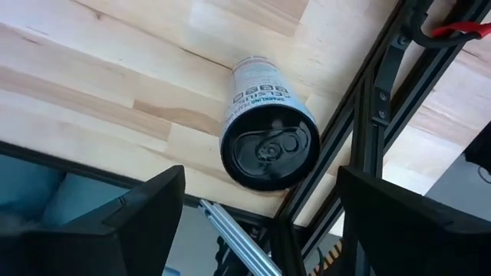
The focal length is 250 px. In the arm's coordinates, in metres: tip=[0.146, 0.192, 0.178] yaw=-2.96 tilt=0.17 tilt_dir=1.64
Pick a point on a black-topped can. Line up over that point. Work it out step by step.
Black-topped can: pixel (270, 142)
Where the gripper would land: (264, 143)
Offset right in the picture ≈ 0.003 m
Offset up in the picture ≈ 0.000 m
Picture right, in the arm's axes = (cos(yaw), sin(yaw)) = (cos(-2.96), sin(-2.96)) = (-0.984, -0.181)
Picture up, in the arm's axes = (-sin(yaw), cos(yaw)) = (0.181, -0.984)
Move = offset right × picture right + offset up × picture up = 0.003 × (-0.984, -0.181) + 0.000 × (0.181, -0.984) = (-0.003, -0.001) m
Goal = tip + move = (0.146, 0.192) + (-0.003, -0.001) = (0.143, 0.191) m
Length of the move = √((-0.003)² + (-0.001)²) = 0.003 m
Lined up already (within 0.02 m)? 0.003 < 0.02, so yes
